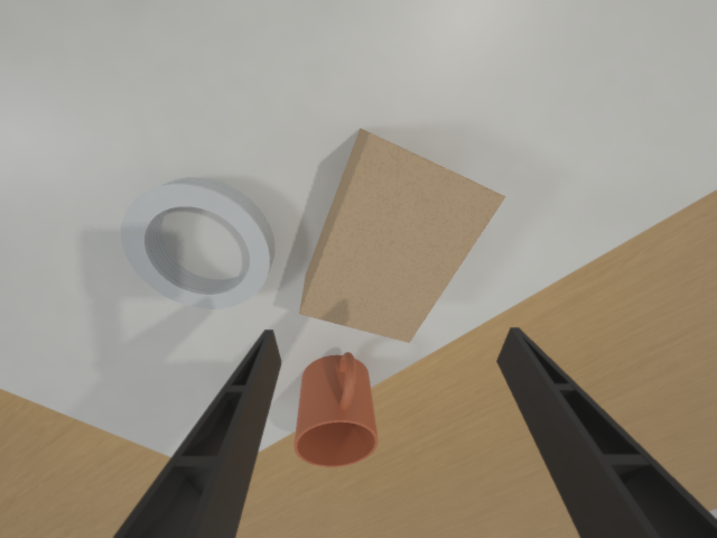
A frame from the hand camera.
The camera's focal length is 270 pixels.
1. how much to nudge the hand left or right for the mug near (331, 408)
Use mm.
left 37mm
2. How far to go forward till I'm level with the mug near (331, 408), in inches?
2.9in
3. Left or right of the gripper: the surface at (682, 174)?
right
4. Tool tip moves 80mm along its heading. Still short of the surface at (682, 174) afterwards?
yes
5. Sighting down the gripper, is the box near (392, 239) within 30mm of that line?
yes
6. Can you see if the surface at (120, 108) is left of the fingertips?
yes
